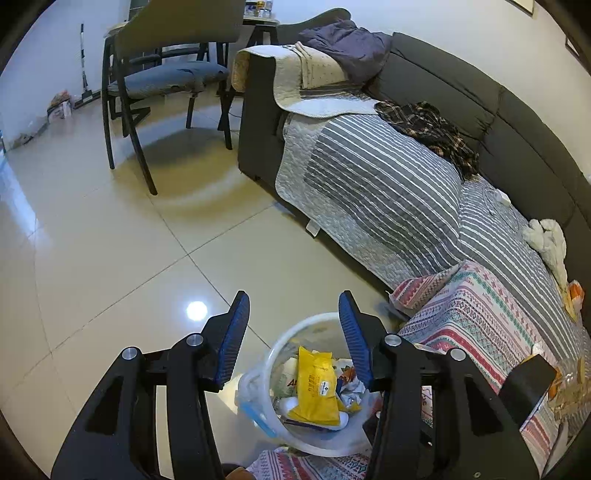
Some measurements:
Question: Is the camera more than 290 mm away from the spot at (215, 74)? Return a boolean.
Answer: True

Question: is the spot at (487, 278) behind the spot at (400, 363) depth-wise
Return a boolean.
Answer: True

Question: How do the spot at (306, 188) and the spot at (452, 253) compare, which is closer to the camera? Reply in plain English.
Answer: the spot at (452, 253)

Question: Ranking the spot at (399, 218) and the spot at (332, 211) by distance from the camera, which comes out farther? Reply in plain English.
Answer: My answer is the spot at (332, 211).

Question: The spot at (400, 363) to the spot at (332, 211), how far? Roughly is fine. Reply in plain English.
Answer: 597 mm

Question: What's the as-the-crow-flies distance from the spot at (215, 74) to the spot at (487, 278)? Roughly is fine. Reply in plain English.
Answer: Roughly 1008 mm in a straight line.

